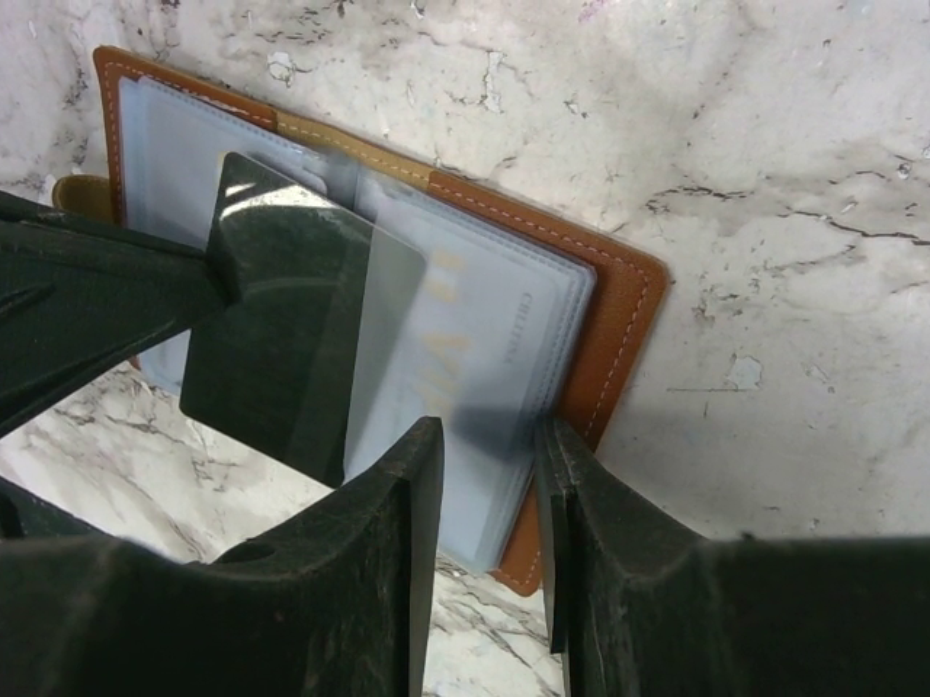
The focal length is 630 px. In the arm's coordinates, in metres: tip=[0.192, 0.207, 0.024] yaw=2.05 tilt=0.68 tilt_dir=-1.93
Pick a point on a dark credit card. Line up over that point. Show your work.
Dark credit card: at (279, 336)
Where the gripper would land: (500, 421)
Gap right in the picture: about -0.062 m
Gap up in the picture: about 0.015 m
Picture right, in the arm's axes = (cos(yaw), sin(yaw)) = (cos(2.05), sin(2.05)) = (-0.461, 0.887)
Picture up, in the arm's axes = (-sin(yaw), cos(yaw)) = (-0.887, -0.461)
Move = gap right * picture right + gap up * picture up = -0.062 * (-0.461, 0.887) + 0.015 * (-0.887, -0.461) = (0.015, -0.062) m
New position = tip + move = (0.192, 0.207) + (0.015, -0.062) = (0.207, 0.145) m
Distance to move = sqrt(0.015^2 + (-0.062)^2) = 0.064 m
Lined up before moving (within 0.02 m)? 0.064 >= 0.02, so no
